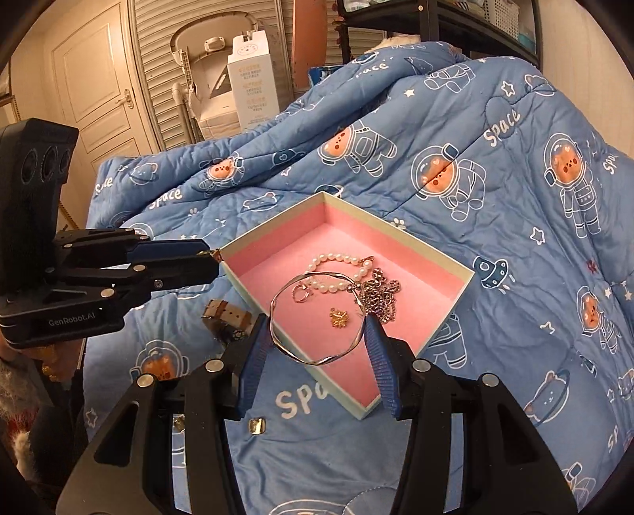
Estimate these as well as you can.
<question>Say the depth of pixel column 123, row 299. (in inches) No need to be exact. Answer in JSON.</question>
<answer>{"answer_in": 3}</answer>
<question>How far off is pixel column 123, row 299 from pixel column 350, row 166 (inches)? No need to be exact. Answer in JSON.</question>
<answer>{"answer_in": 12}</answer>
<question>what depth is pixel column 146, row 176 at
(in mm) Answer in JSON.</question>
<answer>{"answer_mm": 334}</answer>
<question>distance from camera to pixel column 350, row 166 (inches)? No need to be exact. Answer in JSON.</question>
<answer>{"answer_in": 13}</answer>
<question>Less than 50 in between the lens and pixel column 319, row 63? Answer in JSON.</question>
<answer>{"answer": true}</answer>
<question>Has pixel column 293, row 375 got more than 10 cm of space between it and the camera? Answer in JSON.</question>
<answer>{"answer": true}</answer>
